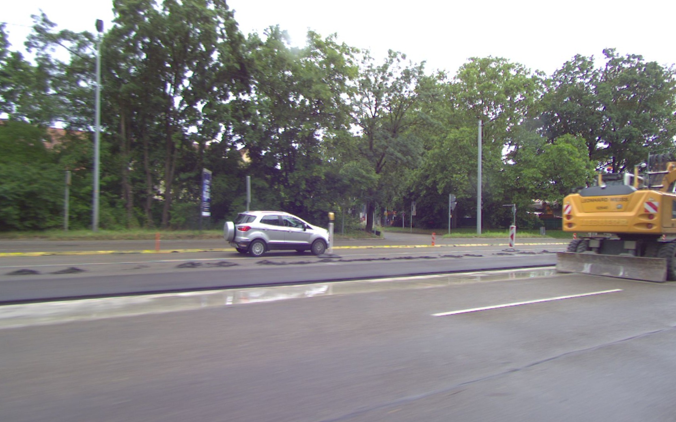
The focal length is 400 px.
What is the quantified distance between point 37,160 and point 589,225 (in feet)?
78.5

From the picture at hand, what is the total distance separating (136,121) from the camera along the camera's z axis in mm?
23960

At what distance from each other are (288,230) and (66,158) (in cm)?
1490

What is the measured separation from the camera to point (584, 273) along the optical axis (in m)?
11.7

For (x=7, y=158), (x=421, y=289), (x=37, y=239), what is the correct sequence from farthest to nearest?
(x=7, y=158) > (x=37, y=239) > (x=421, y=289)

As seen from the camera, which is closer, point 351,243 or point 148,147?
point 351,243

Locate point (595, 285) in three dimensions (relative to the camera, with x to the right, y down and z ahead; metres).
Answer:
(6.05, 1.68, 9.59)

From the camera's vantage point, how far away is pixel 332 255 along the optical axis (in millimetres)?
14597

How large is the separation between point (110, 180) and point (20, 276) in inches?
778

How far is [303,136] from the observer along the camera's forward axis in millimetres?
29683

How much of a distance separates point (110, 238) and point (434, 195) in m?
43.3

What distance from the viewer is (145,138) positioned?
926 inches

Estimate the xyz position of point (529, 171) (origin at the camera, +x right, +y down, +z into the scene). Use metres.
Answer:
(20.76, -4.13, 44.36)

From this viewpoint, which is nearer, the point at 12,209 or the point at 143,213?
the point at 12,209

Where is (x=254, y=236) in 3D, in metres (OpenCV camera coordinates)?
(-3.00, 0.90, 14.15)

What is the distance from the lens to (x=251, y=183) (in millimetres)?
27625

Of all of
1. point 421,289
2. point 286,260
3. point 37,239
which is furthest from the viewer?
point 37,239

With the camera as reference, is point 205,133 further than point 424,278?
Yes

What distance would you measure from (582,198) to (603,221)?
90 centimetres

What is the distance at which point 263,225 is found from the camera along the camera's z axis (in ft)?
47.0

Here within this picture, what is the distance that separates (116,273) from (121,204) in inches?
715

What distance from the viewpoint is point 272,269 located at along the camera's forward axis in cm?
1070

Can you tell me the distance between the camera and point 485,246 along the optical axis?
21.2 meters
